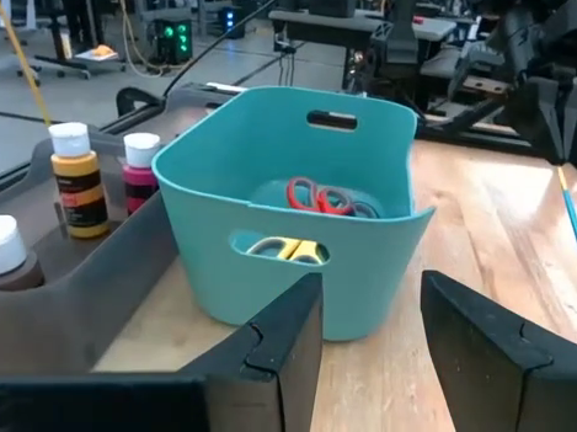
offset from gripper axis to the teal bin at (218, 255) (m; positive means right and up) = (-0.08, -0.05)
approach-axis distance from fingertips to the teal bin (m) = 0.13
